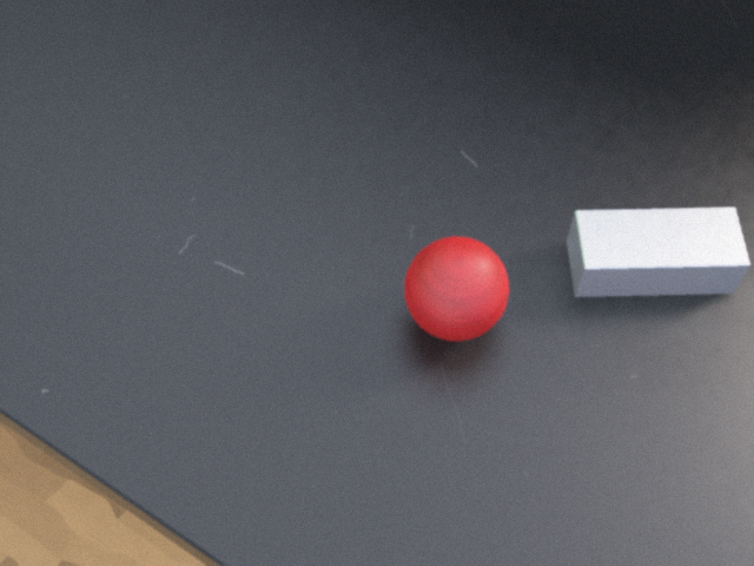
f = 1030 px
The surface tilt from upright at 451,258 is 81 degrees.
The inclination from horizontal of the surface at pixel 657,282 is 90 degrees.
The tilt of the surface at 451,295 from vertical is 51 degrees.
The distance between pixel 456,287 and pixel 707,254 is 16 cm.
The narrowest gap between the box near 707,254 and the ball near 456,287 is 5 cm.
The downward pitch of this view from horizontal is 58 degrees.
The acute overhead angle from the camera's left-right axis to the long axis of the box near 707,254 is 2 degrees.
